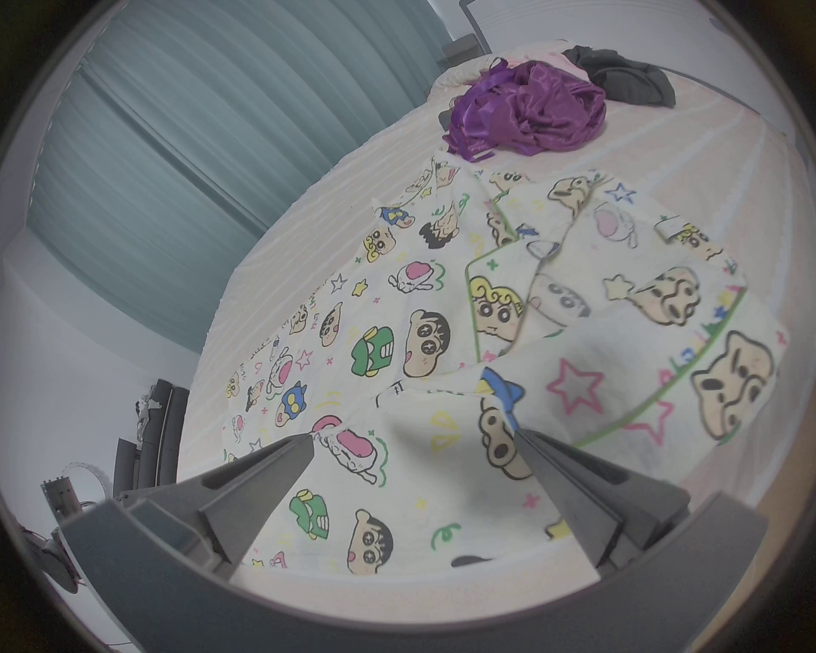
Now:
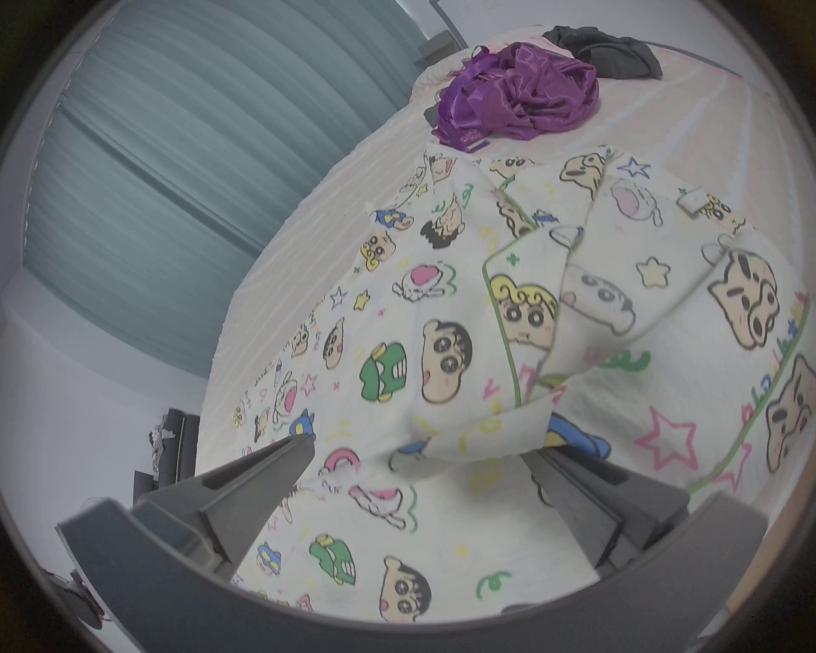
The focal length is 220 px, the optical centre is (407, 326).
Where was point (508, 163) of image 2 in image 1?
[506, 177]
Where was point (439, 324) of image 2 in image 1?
[424, 313]
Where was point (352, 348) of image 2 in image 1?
[347, 329]
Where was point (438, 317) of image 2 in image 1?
[425, 308]
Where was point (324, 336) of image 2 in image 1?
[322, 317]
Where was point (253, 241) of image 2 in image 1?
[258, 221]
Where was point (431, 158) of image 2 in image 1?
[437, 164]
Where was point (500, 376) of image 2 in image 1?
[469, 360]
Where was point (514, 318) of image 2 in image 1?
[486, 313]
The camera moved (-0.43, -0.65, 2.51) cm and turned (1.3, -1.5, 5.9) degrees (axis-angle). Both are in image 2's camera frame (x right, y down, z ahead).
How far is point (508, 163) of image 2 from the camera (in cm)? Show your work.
In image 1: (506, 177)
Lens distortion: too large to triangulate
Depth ≈ 17.5 cm
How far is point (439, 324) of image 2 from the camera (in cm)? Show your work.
In image 1: (424, 313)
Lens distortion: small
Without the rotation = (424, 313) rotated by (-1.3, 1.5, -5.9) degrees = (429, 316)
Parallax in x = 429 - 439 = -10 px
Pixels from centre = 429 - 407 = 22 px
Depth = (focal length · move right - pixels from centre · move ahead) / parallax = (220 · (-0.43) - 22 · 2.51) / (-10) = (-94.6 - 55.22) / (-10) = -149.82 / (-10) = 15.0 cm
